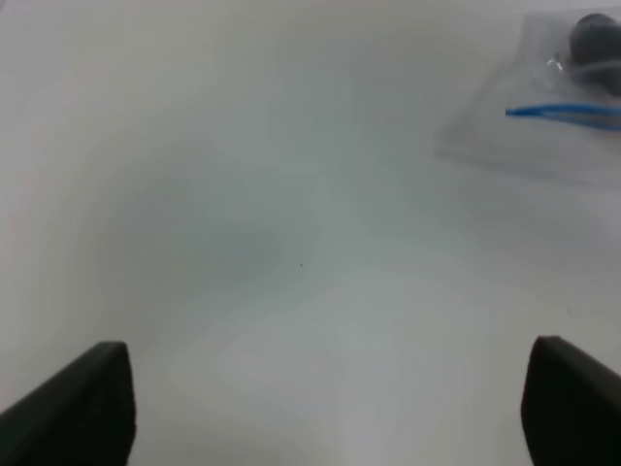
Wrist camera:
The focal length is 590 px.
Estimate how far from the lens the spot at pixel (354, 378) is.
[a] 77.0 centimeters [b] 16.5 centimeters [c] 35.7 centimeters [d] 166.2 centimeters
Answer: c
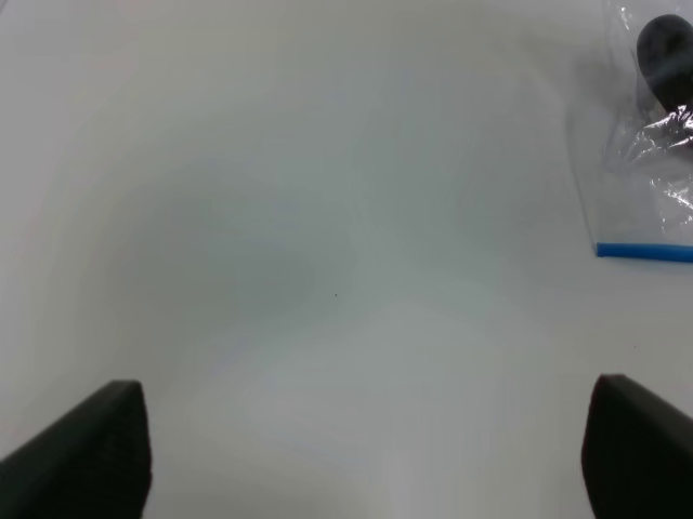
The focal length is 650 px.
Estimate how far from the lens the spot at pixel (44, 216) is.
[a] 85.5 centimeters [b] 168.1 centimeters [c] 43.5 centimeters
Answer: c
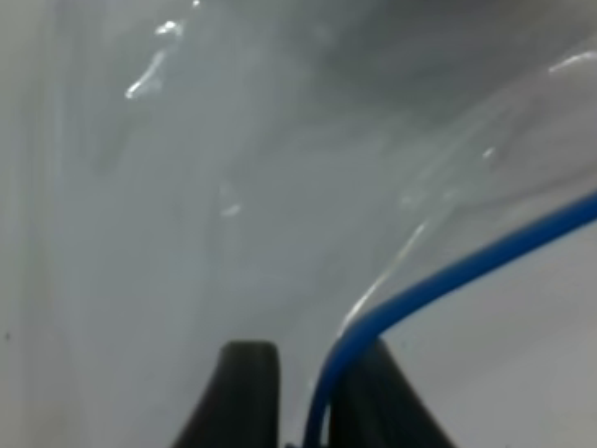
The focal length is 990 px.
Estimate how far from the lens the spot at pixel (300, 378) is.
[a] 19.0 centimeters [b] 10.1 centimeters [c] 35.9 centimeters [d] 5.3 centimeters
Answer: a
